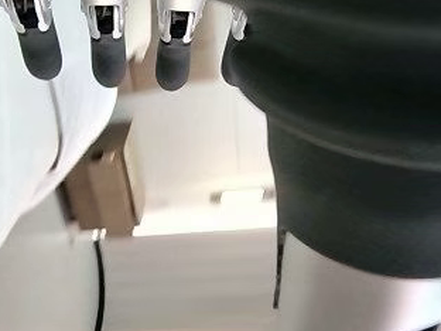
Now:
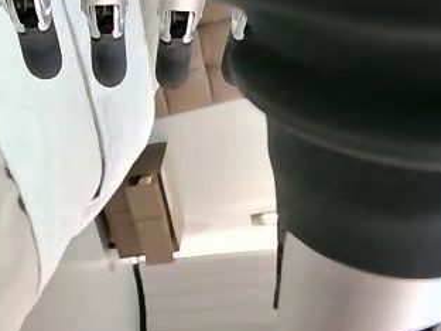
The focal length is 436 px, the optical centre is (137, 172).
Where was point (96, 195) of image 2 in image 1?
[52, 170]
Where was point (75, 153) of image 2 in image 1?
[29, 125]
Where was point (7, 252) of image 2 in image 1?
out of view
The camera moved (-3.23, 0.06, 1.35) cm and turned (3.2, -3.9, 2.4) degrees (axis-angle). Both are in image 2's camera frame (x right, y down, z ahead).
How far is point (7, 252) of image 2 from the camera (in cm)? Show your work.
In image 1: out of view, so can't triangulate
Estimated depth ~ 53.5 cm
